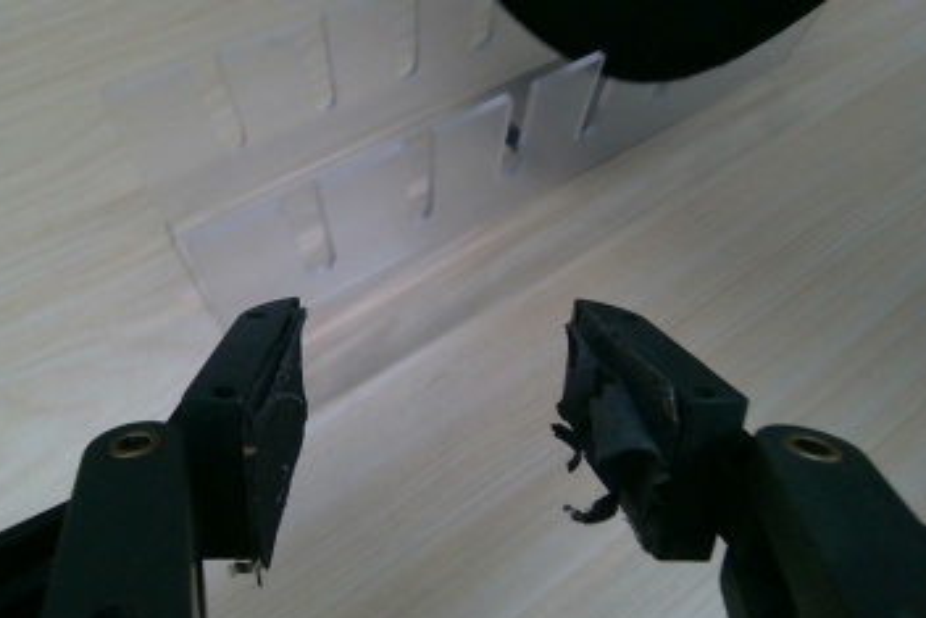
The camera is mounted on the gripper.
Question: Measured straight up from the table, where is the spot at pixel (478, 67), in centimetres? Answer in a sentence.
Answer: It's 1.7 cm up.

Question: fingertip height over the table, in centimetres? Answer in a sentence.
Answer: The tips are 9.4 cm up.

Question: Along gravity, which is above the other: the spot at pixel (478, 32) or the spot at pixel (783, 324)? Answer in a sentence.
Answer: The spot at pixel (478, 32) is higher.

